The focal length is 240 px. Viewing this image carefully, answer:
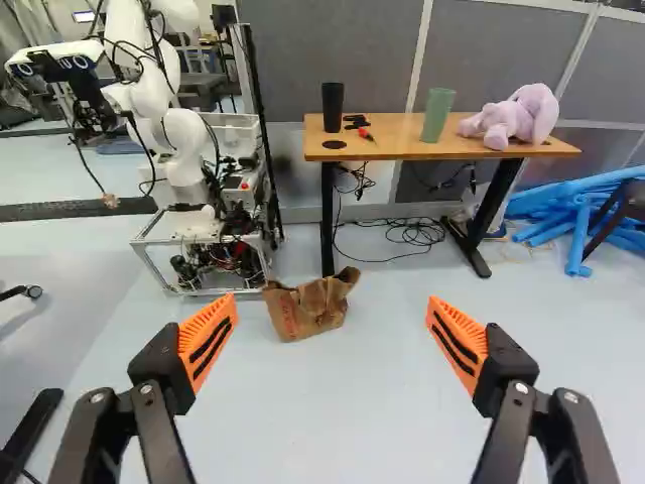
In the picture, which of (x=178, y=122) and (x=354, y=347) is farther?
(x=354, y=347)

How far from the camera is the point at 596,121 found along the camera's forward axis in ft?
4.745

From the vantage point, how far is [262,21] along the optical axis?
1026 mm

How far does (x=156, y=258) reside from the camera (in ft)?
4.806

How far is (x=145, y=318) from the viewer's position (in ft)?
3.794

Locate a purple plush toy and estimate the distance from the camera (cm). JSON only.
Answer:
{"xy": [513, 116], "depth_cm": 85.8}

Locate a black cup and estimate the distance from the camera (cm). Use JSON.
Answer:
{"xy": [333, 106], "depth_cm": 93.1}

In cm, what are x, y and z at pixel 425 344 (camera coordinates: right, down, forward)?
(41.4, 41.0, 105.5)

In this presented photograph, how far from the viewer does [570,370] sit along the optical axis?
964mm

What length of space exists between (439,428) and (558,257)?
4.411ft

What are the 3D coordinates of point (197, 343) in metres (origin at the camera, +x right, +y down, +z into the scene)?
(-0.072, 0.050, 0.129)

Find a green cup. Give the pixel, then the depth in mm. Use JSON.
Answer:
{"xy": [438, 114], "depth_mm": 872}

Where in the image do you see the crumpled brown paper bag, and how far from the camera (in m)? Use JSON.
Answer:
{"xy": [307, 304], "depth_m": 0.963}

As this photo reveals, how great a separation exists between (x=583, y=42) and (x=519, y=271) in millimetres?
1238

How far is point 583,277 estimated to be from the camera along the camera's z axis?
1347 millimetres

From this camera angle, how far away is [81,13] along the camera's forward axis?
3.720m

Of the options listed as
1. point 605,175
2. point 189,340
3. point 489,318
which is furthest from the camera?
point 605,175

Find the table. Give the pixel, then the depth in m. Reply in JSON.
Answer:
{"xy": [387, 141], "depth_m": 0.937}

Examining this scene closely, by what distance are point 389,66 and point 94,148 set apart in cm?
365.4

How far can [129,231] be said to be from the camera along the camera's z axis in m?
1.678

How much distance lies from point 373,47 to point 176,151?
1011 mm
